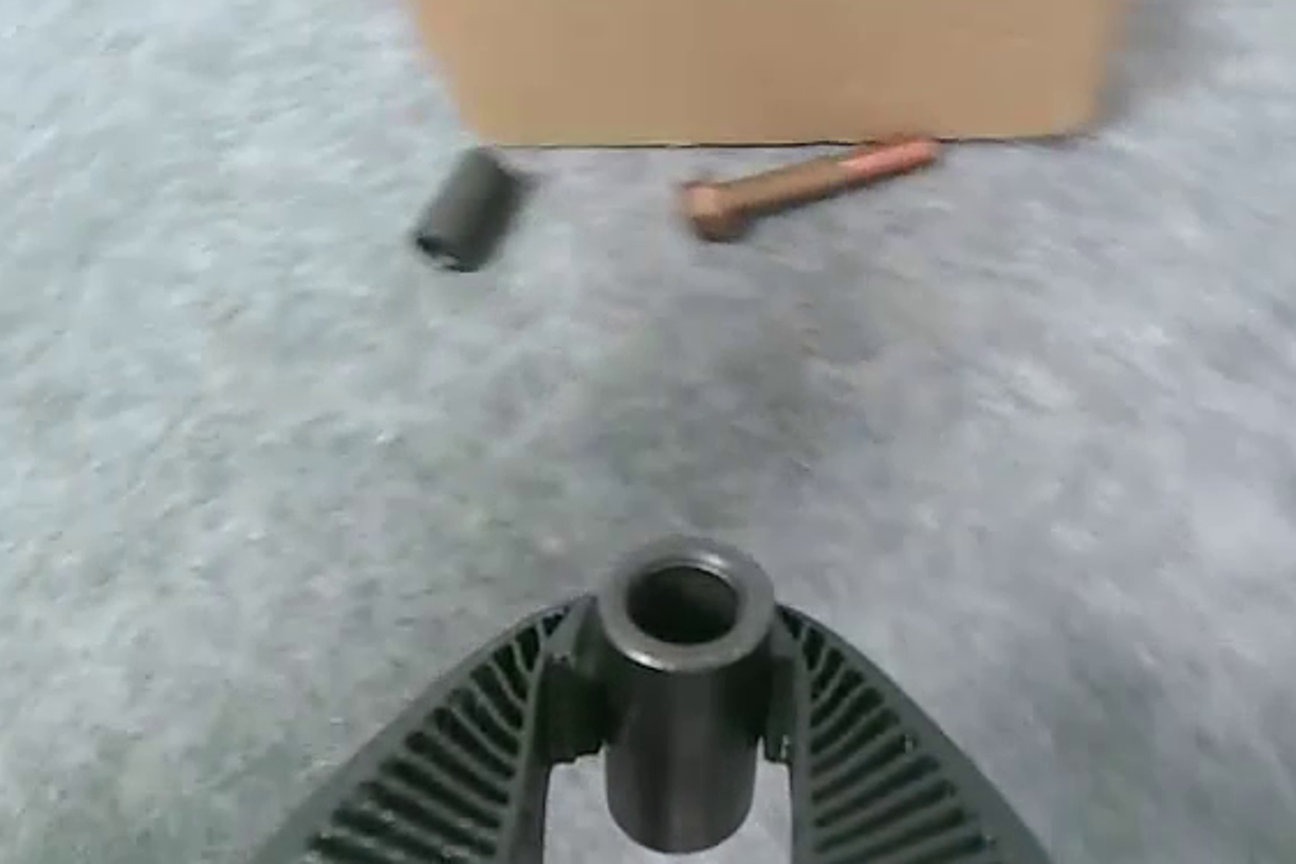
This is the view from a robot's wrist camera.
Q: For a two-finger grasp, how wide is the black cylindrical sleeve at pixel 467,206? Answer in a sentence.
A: The black cylindrical sleeve at pixel 467,206 has a width of 2.3 centimetres.
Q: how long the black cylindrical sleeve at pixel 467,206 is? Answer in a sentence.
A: The real-world length of the black cylindrical sleeve at pixel 467,206 comes to approximately 3.5 centimetres.
